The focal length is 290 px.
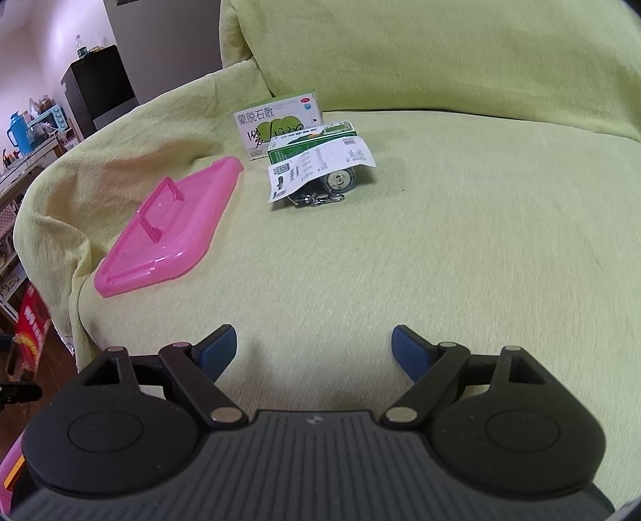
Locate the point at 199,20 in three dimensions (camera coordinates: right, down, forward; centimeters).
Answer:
(-79.8, -164.2, 148.9)

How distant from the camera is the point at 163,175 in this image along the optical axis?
466mm

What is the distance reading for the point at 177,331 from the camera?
8.32 inches

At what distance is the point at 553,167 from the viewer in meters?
0.234

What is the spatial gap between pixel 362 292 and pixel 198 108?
1.635 feet

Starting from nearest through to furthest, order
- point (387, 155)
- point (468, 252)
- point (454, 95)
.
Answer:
point (468, 252), point (387, 155), point (454, 95)

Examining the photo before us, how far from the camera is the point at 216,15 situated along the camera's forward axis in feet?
5.193

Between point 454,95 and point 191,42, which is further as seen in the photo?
point 191,42

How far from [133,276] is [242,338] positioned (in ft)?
0.521

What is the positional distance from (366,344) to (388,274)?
54mm

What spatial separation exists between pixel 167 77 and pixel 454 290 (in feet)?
6.515

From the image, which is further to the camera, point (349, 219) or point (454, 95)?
point (454, 95)

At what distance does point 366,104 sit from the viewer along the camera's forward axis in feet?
1.636

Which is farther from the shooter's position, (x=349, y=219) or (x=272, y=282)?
(x=349, y=219)

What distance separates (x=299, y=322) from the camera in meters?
0.186

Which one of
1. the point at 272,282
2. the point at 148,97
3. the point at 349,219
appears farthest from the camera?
the point at 148,97

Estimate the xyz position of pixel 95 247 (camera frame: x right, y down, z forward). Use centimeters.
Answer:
(-34.3, -1.4, 38.1)

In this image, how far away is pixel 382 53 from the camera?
0.406 m

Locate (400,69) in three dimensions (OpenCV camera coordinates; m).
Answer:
(0.145, -0.309, 0.413)

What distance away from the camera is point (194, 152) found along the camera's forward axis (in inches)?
20.22

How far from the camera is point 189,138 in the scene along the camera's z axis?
48.3 cm

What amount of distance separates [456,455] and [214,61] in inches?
91.44

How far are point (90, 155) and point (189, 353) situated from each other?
16.04 inches
